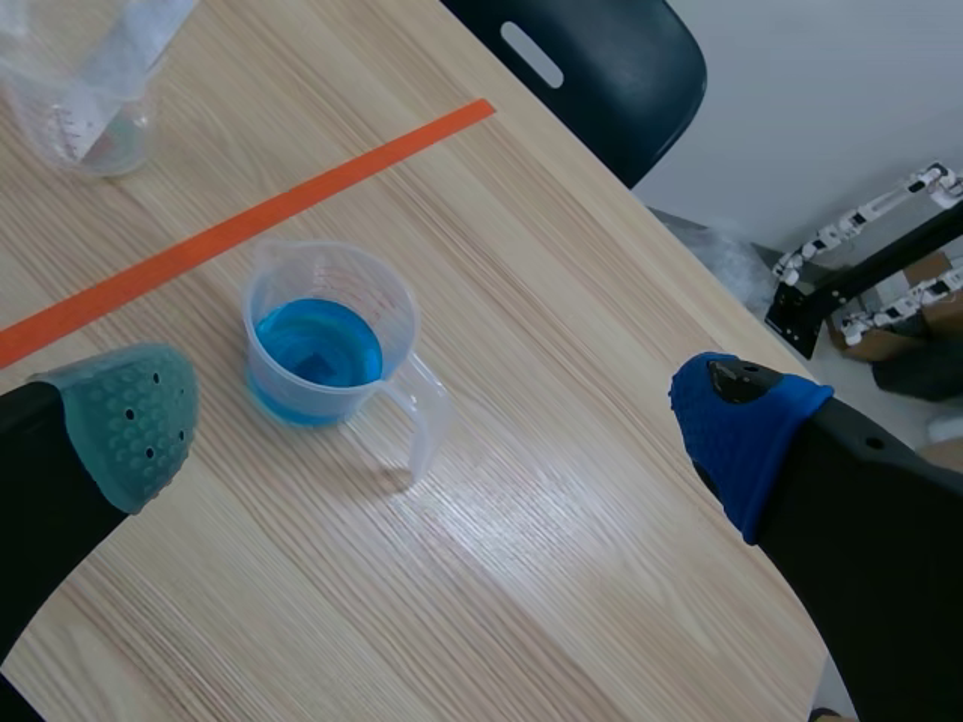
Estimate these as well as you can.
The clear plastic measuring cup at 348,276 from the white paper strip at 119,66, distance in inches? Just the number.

7.6

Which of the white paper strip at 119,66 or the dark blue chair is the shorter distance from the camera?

white paper strip

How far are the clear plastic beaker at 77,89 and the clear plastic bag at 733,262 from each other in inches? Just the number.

69.4

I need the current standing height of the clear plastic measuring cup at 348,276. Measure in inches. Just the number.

3.3

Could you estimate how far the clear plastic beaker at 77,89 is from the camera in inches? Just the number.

14.2

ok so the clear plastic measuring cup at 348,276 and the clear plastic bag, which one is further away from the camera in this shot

clear plastic bag

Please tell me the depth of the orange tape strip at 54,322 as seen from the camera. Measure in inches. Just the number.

13.2

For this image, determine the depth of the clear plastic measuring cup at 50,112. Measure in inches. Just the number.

13.2

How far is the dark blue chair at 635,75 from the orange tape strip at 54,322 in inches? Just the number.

24.9

